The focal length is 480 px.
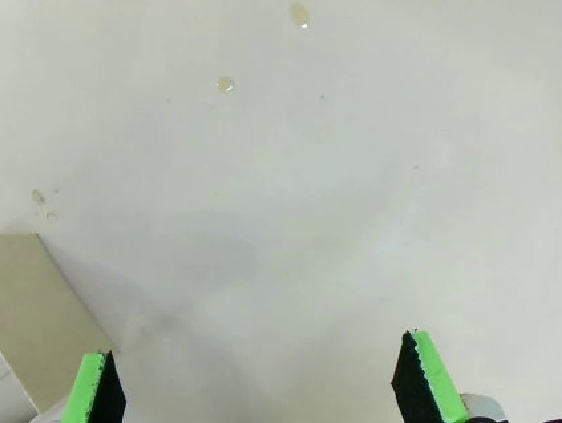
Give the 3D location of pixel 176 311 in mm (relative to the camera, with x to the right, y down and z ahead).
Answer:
(-54, 52, 241)

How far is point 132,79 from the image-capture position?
10.39 inches

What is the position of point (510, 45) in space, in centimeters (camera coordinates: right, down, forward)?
(15.9, -11.3, 29.2)

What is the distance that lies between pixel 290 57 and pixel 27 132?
6.33 inches

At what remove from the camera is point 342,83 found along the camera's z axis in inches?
10.78

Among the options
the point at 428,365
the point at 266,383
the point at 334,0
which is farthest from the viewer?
the point at 334,0

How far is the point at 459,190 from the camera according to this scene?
0.877ft

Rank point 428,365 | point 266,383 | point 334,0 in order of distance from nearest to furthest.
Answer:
point 428,365 < point 266,383 < point 334,0

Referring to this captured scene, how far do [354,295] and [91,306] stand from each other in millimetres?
140

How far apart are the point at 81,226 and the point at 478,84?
253 mm

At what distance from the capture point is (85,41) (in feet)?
0.875

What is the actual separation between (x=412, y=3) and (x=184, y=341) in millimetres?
251

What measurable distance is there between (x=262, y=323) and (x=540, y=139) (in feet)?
0.687

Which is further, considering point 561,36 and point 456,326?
point 561,36

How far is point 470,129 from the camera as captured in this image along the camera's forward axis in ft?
0.905

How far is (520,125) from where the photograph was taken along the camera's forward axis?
280 millimetres

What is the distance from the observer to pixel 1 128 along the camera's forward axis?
252 millimetres

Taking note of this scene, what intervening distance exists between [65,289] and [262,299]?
10.4cm

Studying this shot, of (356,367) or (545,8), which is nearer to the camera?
(356,367)

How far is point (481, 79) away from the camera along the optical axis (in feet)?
0.931

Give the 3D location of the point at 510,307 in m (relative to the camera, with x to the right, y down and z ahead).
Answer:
(0.136, 0.054, 0.257)

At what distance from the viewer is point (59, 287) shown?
0.229 metres

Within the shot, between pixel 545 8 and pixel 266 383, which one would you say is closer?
pixel 266 383
